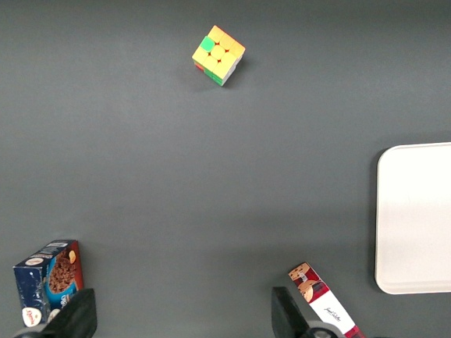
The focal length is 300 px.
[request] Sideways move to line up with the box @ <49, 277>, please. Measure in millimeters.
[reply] Left 221mm
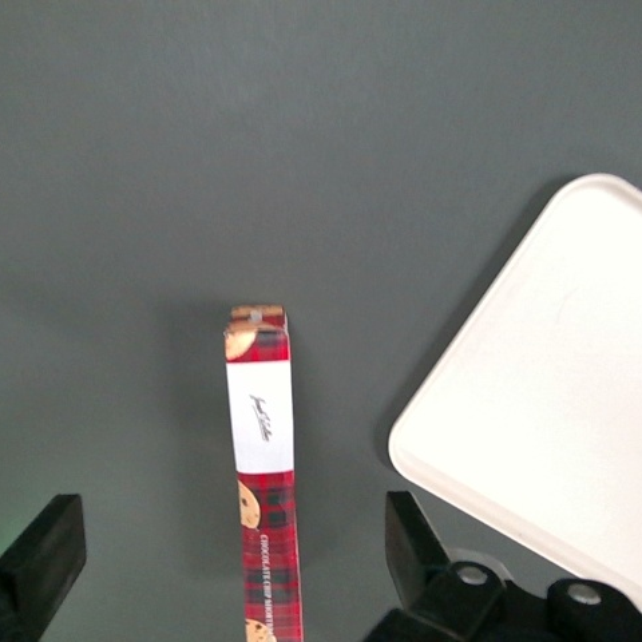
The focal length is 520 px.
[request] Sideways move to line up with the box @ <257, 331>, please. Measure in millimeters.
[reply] Right 6mm
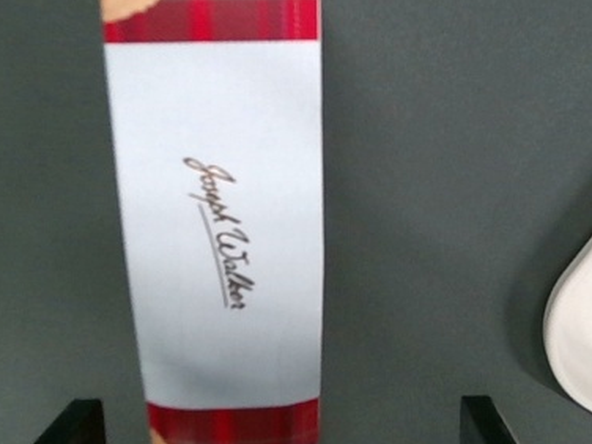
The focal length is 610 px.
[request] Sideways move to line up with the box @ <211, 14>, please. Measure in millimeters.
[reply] Left 7mm
